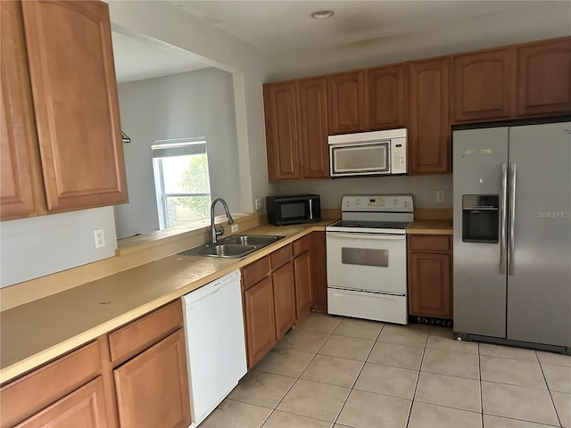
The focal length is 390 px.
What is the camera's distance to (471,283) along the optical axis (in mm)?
2996

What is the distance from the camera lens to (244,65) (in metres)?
3.62

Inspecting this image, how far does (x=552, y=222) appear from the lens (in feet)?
8.86

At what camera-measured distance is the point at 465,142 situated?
287 centimetres

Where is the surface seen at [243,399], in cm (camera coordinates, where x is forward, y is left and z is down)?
(245, 27, 116)

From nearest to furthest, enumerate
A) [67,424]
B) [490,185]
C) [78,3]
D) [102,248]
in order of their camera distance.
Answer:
[67,424] < [78,3] < [102,248] < [490,185]

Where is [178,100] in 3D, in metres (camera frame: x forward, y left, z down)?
(4.51, 1.23, -1.31)

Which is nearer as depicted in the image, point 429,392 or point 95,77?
point 95,77

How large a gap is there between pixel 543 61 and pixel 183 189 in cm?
374

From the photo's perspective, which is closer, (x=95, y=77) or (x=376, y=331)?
(x=95, y=77)

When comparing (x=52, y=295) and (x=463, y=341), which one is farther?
(x=463, y=341)

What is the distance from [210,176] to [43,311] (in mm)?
2950

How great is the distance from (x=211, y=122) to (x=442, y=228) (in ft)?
8.85

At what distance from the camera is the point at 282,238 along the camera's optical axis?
10.1 ft

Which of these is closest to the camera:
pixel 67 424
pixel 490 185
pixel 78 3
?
pixel 67 424

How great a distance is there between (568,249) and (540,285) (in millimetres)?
316

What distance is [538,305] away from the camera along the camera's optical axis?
2805mm

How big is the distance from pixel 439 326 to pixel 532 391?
3.28ft

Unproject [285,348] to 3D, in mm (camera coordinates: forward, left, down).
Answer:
(3092, -4, 1064)

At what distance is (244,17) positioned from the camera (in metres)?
3.01

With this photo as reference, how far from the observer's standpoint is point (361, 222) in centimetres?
379

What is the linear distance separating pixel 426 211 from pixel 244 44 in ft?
7.63

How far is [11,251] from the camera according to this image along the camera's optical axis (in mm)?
1771
